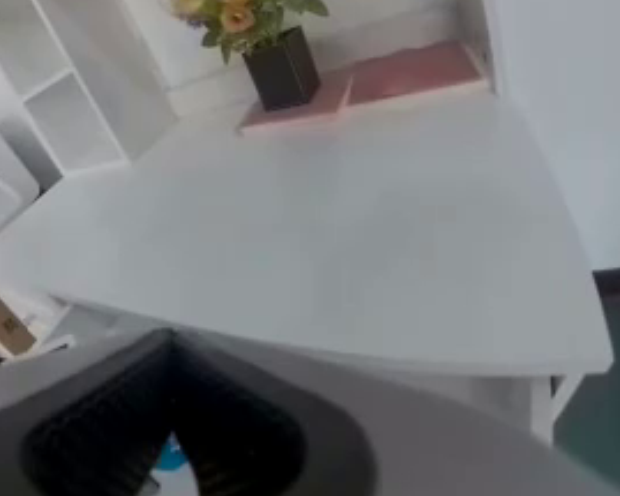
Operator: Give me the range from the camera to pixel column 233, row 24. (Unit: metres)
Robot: Its depth is about 0.378 m.
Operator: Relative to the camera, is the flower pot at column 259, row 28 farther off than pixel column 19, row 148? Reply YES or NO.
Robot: NO.
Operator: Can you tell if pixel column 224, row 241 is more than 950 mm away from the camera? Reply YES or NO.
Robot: NO.
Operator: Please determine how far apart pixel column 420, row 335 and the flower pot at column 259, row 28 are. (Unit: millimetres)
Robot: Around 415 mm.
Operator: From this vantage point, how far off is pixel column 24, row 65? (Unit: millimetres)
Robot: I'd estimate 608 mm.
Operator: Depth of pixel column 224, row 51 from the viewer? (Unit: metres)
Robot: Maybe 0.478 m.
